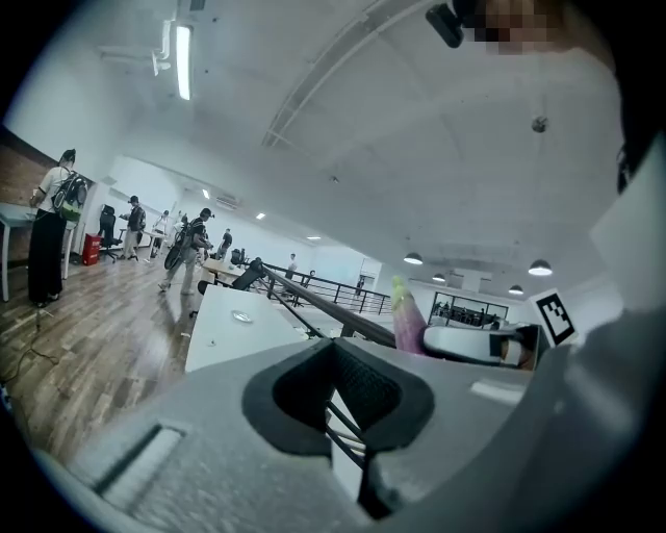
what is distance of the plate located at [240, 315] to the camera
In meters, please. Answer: 0.91 m.
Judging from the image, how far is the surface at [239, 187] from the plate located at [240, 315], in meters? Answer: 2.88 m.
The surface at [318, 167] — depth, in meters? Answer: 3.33 m.
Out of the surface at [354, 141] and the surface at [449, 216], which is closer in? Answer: The surface at [354, 141].
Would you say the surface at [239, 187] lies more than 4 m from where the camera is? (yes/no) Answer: No.
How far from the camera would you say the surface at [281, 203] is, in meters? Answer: 3.31 m.
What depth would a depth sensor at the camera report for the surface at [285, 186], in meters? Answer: 3.25 m.
